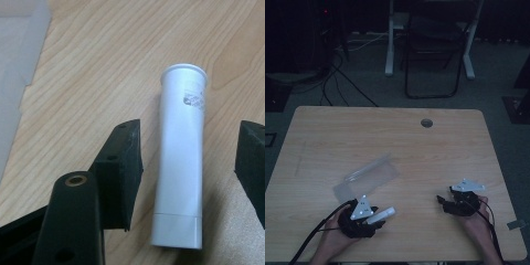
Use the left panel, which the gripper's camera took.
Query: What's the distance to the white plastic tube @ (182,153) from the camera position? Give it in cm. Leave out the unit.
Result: 11.1
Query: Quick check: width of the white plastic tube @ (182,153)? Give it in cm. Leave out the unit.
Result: 1.9
